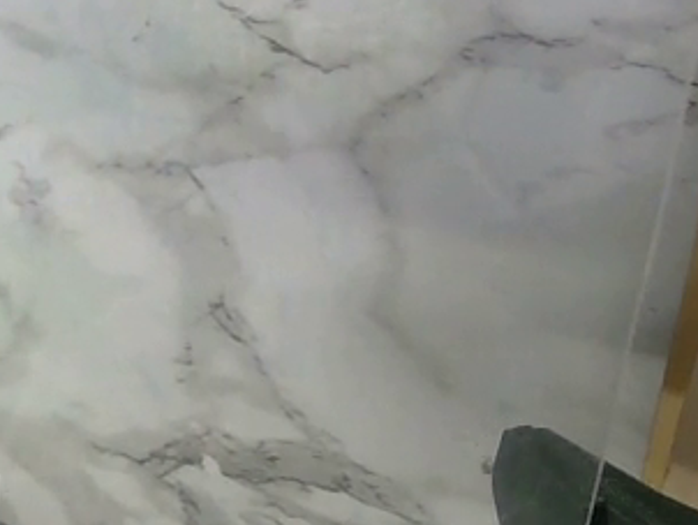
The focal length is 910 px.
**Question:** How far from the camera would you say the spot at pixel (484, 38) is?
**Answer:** Somewhere near 15.6 cm.

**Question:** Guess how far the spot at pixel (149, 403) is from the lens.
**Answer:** The depth is 24.1 cm.

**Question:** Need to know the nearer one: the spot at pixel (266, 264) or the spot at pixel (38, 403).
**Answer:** Looks like the spot at pixel (266, 264).

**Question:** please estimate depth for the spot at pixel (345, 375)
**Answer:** Its depth is about 20.5 cm.

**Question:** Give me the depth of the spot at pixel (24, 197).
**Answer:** Its depth is about 22.7 cm.

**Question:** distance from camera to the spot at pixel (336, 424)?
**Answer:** The depth is 21.3 cm.

